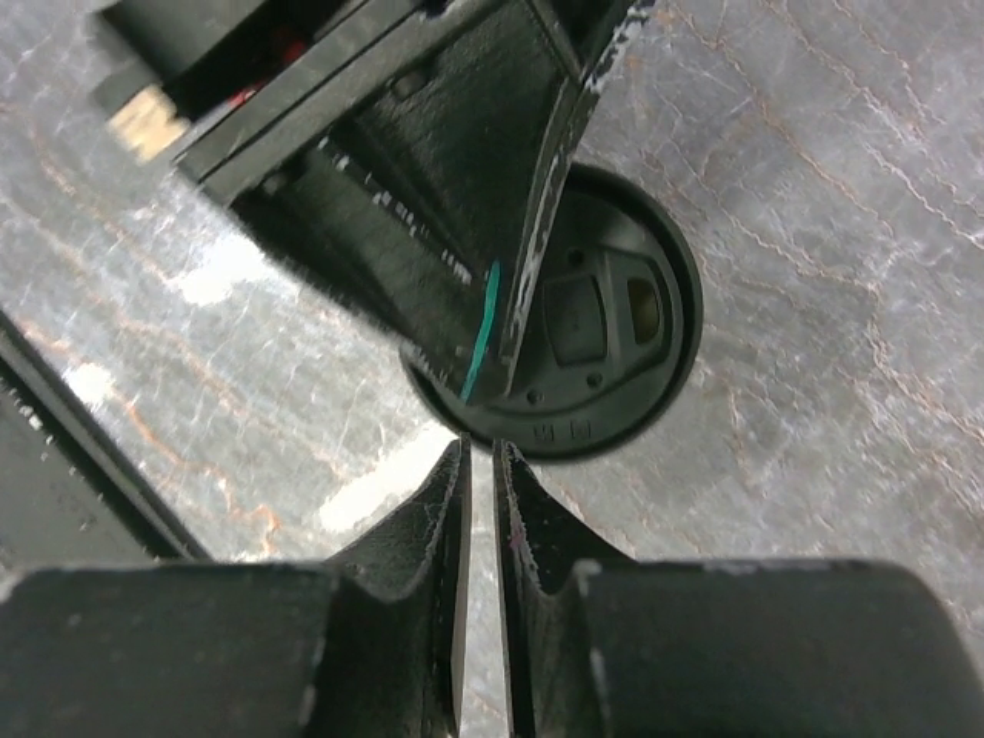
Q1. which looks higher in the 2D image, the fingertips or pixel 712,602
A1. In the 2D image, the fingertips appear higher than pixel 712,602.

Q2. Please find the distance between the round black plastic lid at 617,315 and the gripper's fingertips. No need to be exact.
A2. 5 cm away.

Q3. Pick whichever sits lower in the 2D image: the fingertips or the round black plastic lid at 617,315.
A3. The fingertips are lower in the 2D image.

